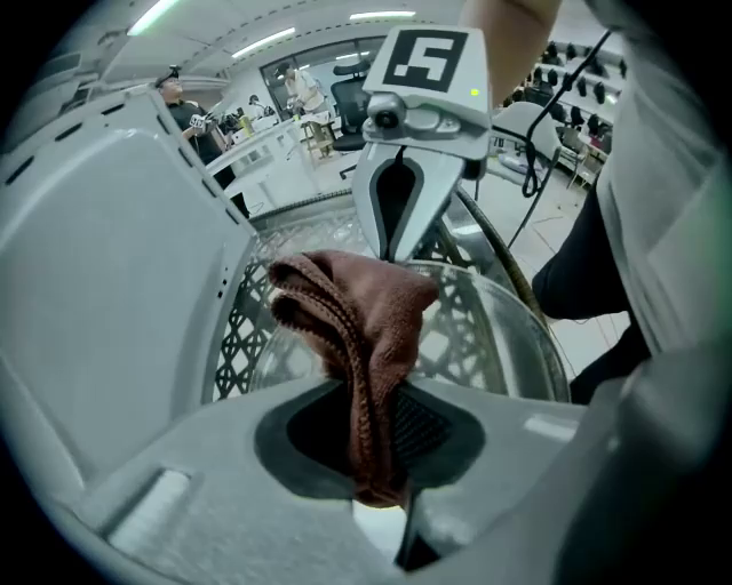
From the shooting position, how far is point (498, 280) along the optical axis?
5.87 inches

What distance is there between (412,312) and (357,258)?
4.9 centimetres

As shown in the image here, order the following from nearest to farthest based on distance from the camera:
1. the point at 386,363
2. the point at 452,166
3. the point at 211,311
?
1. the point at 386,363
2. the point at 452,166
3. the point at 211,311

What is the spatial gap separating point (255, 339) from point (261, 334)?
0.010 m

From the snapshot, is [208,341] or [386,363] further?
[208,341]

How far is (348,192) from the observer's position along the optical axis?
0.277 meters

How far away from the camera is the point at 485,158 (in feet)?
0.318

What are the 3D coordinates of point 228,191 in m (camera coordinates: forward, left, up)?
(0.919, 0.974, 0.696)

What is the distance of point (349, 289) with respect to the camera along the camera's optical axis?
100 mm

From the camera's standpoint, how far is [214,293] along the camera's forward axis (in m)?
0.144

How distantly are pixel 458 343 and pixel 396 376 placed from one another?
0.077 m

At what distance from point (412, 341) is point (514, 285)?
12.9 cm

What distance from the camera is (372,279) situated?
10.3cm

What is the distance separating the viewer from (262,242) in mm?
265

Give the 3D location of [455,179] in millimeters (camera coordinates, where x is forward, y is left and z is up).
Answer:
(109, -68, 84)

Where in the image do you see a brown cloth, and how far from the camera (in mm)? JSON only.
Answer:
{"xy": [366, 313], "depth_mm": 95}

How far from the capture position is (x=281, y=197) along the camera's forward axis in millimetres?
1568

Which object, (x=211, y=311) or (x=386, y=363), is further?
(x=211, y=311)
